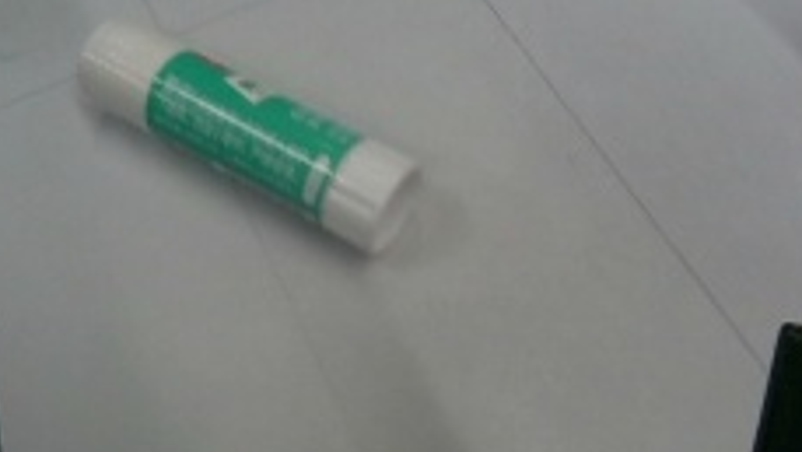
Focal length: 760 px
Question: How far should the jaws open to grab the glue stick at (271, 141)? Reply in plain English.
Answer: Measured across, the glue stick at (271, 141) comes to 2.2 centimetres.

